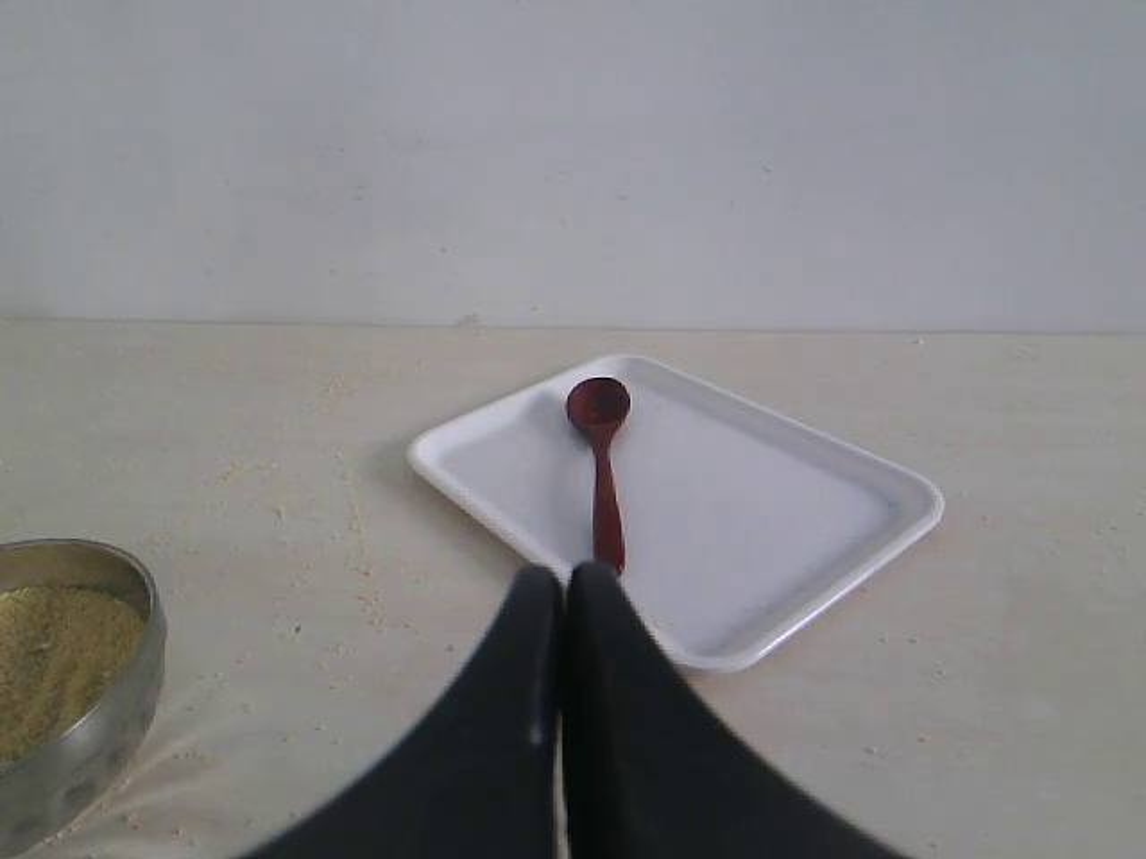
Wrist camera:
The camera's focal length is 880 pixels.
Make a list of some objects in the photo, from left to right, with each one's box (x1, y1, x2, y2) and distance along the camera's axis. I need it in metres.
1. metal bowl: [0, 540, 167, 859], 0.287 m
2. brown granular material: [0, 587, 145, 766], 0.367 m
3. white tray: [410, 356, 944, 671], 0.468 m
4. dark red spoon: [566, 378, 630, 573], 0.564 m

